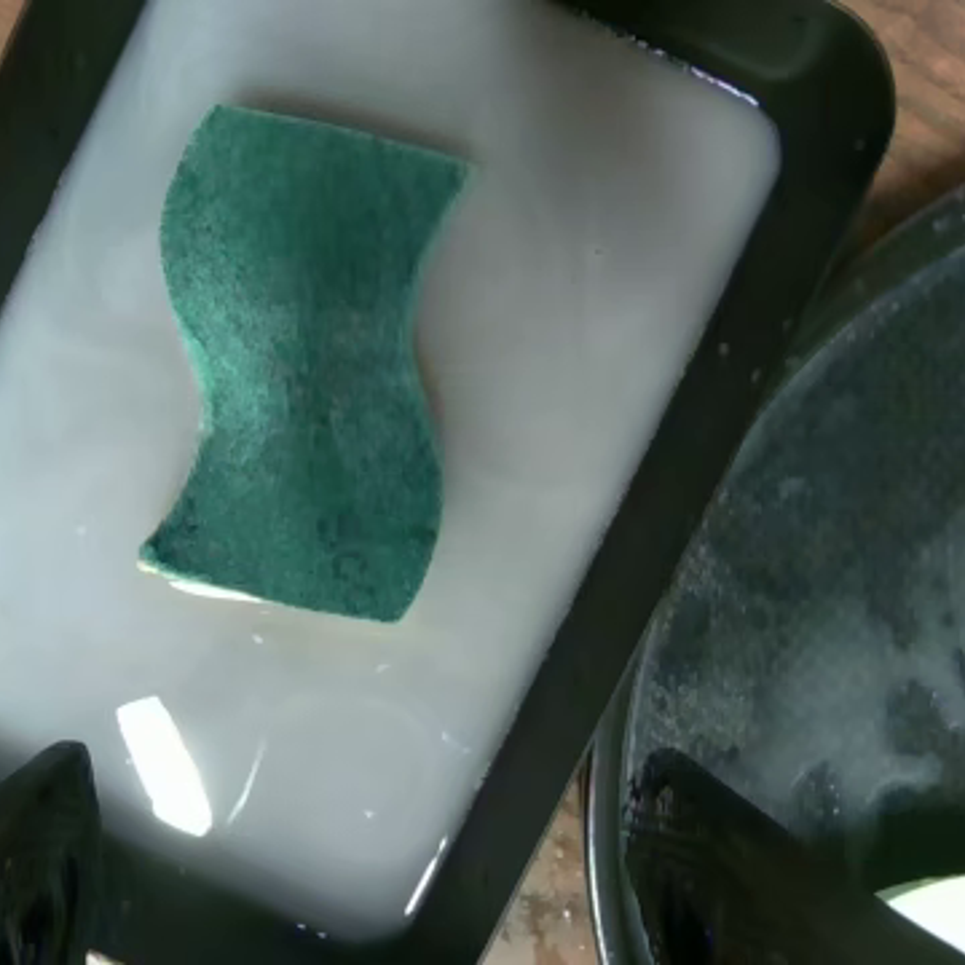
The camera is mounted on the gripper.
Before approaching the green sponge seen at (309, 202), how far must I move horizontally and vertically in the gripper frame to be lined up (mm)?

13 to the left, 42 up

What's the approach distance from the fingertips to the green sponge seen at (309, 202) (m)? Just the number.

0.138

